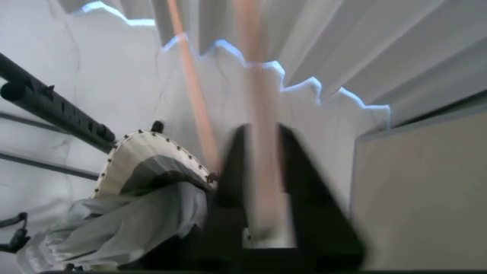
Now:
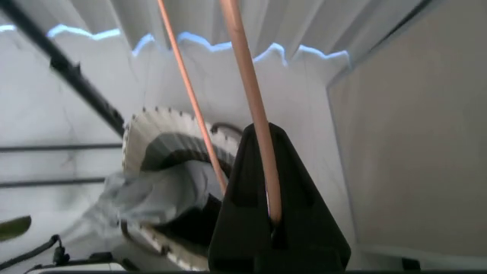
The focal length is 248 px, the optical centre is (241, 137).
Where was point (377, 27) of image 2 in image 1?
[433, 95]
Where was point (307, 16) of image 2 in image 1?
[358, 63]
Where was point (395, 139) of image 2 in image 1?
[419, 234]
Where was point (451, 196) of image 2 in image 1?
out of view
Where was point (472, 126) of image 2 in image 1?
out of view
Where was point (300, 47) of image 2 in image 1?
[341, 89]
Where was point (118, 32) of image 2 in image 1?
[153, 23]
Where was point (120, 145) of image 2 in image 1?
hidden
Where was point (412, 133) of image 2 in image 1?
[443, 237]
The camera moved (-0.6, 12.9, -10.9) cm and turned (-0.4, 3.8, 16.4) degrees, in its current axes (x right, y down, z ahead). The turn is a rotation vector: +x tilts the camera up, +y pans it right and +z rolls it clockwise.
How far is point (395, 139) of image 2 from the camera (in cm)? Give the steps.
In image 1: (419, 234)
Lens distortion: small
Without the rotation = (419, 234) rotated by (0.4, -3.8, -16.4) degrees = (414, 178)
Parallax in y = 178 - 139 = 39 px
Pixels from centre = 178 - 137 = 41 px
Depth = (focal length * move down - pixels from centre * move ahead) / parallax = (248 * 12.9 - 41 * (-10.9)) / 39 = (3199.2 - (-446.9)) / 39 = 3646.1 / 39 = 93.5 cm
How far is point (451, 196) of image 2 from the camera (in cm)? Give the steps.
In image 1: out of view, so can't triangulate
Estimated depth ~ 73.5 cm
